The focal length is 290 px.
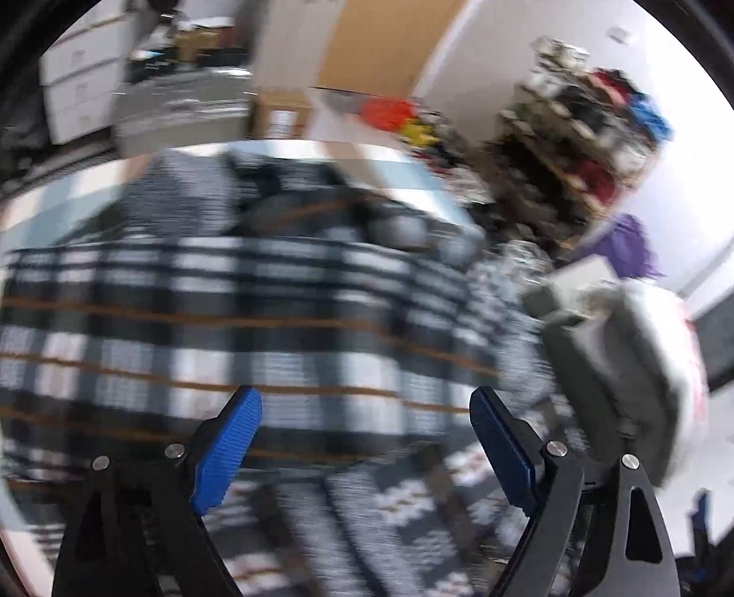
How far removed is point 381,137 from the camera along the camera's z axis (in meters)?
1.392

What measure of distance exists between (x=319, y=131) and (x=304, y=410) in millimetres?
1342

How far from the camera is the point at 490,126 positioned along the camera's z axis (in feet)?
4.444

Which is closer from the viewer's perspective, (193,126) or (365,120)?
(193,126)

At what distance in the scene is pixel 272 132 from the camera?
99.1cm

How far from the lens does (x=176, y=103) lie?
63.4 centimetres

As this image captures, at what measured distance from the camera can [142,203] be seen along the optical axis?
180 millimetres

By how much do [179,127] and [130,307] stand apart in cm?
95.7

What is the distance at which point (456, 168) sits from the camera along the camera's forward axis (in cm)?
136.0

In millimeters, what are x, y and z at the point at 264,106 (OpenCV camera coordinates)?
(-376, -715, 868)

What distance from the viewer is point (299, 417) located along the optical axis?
0.543 feet

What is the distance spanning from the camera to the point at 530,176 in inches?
44.01

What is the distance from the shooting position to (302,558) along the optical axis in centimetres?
11.4

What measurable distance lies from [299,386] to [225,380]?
0.047 m

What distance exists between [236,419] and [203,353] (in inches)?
3.85

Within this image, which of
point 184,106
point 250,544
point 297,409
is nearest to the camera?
point 250,544

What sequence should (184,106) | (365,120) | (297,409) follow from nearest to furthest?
(297,409) → (184,106) → (365,120)

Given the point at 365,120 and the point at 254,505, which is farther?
the point at 365,120

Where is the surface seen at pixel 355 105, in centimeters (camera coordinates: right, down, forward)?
(-7.3, -123.4, 157.5)

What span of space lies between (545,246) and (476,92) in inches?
40.55

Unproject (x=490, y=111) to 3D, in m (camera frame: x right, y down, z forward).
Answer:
(0.706, -1.079, 1.319)

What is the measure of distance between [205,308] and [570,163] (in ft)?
4.528

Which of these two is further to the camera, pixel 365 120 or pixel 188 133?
pixel 365 120
